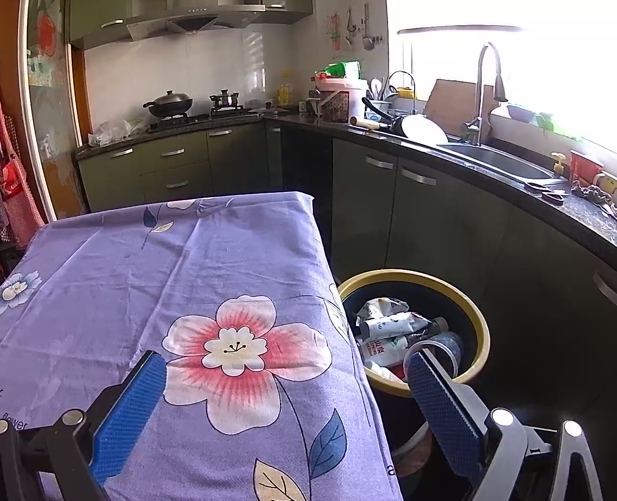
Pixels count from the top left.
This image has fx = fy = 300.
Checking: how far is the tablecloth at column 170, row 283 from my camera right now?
Around 36 centimetres
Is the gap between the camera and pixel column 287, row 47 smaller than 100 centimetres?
No
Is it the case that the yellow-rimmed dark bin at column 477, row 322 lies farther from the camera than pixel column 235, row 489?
Yes
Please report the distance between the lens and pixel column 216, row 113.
Around 192 centimetres
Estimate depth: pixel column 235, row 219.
Around 53 centimetres
